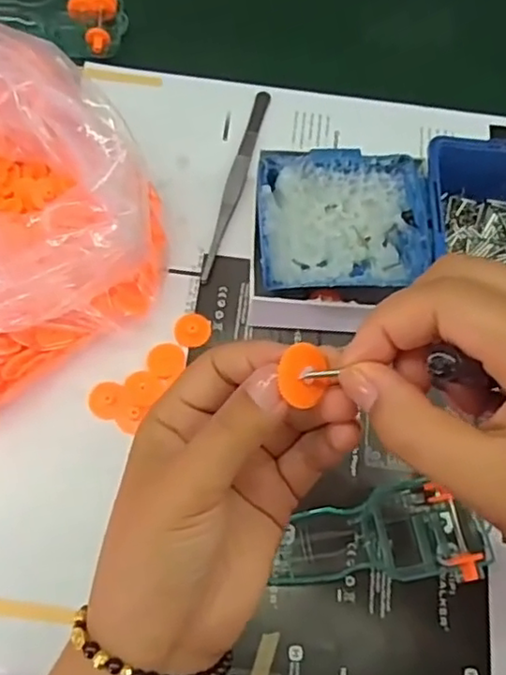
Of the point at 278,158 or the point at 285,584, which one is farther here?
the point at 278,158

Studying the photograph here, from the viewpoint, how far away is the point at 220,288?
40.1cm

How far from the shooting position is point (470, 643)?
332mm

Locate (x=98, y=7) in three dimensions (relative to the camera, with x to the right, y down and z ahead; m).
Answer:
(-0.117, -0.252, 0.480)

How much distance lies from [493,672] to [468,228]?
259mm

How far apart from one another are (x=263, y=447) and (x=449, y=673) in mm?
172

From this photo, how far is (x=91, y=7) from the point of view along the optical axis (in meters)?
0.48

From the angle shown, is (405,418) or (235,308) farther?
(235,308)

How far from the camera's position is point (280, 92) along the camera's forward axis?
46.1 centimetres

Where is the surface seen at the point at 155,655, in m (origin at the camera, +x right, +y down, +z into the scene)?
(-0.035, 0.113, 0.223)

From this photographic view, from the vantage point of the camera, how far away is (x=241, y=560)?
24.6 cm

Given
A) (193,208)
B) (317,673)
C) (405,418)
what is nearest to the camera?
(405,418)

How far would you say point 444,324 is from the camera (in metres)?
0.19

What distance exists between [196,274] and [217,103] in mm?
138

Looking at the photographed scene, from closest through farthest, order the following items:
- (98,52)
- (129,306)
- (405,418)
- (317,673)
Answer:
(405,418)
(317,673)
(129,306)
(98,52)

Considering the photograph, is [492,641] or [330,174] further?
[330,174]

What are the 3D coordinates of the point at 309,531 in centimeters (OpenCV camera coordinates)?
(3.1, 10.7, 34.7)

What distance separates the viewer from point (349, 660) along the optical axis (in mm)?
326

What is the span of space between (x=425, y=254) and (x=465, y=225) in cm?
6.1

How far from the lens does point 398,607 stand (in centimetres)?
33.6

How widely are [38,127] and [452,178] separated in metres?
0.27

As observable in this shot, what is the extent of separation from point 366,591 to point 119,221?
235 millimetres

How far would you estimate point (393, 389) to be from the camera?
0.664 ft
